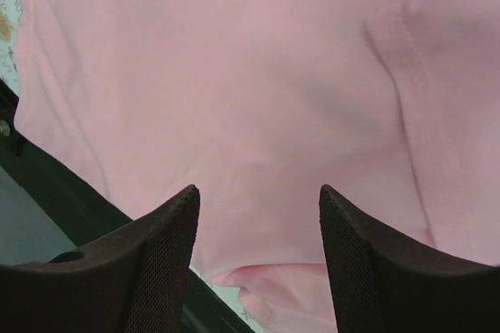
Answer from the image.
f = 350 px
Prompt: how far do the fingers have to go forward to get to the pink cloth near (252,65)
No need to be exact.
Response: 11 cm

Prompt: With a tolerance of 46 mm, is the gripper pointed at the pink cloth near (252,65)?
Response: Yes

